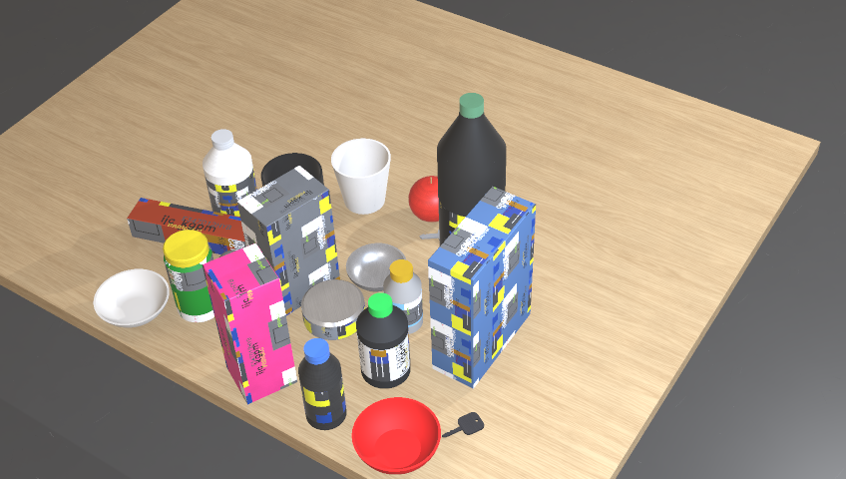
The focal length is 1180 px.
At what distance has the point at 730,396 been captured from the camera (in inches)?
94.87

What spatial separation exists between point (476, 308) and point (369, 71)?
698 mm

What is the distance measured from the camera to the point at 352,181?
1688mm

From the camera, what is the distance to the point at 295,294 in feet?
5.262

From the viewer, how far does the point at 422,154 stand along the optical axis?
1.839m

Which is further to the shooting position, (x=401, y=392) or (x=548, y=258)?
(x=548, y=258)

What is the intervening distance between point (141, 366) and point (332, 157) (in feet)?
3.293

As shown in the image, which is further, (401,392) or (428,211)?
(428,211)

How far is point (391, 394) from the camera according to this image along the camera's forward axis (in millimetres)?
1517

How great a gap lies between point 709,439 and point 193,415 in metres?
1.041

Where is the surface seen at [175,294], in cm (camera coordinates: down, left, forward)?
(7.4, 33.1, 158.0)

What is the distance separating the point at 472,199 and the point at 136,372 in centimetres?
125.3

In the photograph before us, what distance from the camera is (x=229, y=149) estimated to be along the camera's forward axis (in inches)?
65.12

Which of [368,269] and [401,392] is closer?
[401,392]

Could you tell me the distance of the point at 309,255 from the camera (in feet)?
5.179

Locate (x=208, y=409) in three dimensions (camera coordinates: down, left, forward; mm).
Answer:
(349, 441, 2428)

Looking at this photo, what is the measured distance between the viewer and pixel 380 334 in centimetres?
145.7
